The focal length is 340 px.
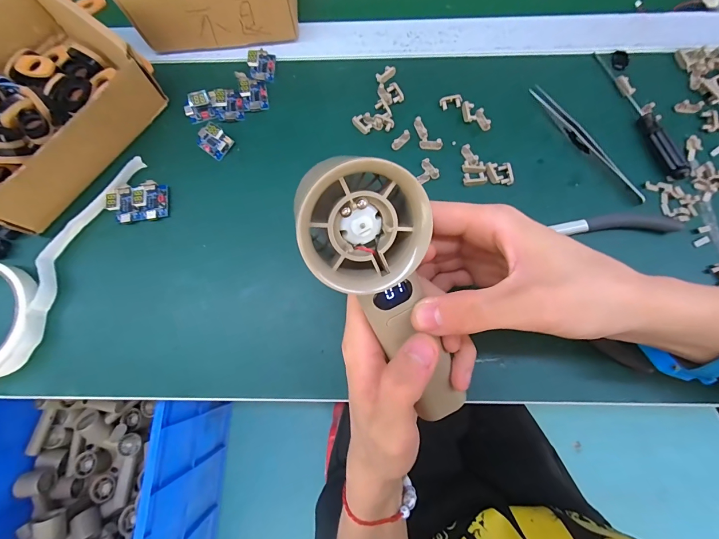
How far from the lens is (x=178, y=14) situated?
28.8 centimetres

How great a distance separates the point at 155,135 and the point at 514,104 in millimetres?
319

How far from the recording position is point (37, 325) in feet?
0.87

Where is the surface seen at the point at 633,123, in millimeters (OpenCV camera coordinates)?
(233, -124, 289)

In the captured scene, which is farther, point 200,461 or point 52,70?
point 200,461

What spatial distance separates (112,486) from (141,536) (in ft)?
1.16

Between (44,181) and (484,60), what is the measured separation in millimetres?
381

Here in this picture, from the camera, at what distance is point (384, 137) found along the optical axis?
298 mm

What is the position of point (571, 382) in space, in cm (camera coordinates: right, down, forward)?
(15.8, 8.4, 25.3)

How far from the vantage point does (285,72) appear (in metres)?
0.32

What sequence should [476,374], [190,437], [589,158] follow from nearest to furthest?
[476,374] < [589,158] < [190,437]

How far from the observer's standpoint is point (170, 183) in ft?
0.97

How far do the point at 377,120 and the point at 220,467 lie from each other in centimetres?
90.2

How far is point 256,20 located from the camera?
29.8 centimetres

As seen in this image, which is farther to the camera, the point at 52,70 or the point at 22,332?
the point at 52,70

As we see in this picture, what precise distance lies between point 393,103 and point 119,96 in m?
0.22

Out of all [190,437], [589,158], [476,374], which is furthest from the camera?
[190,437]

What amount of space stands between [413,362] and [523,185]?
0.661ft

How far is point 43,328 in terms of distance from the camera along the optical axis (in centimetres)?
26.9

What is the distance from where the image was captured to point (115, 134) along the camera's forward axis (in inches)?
11.23

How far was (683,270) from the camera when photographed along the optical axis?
0.27 meters

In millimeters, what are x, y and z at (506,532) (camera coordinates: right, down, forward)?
(121, 216, 278)
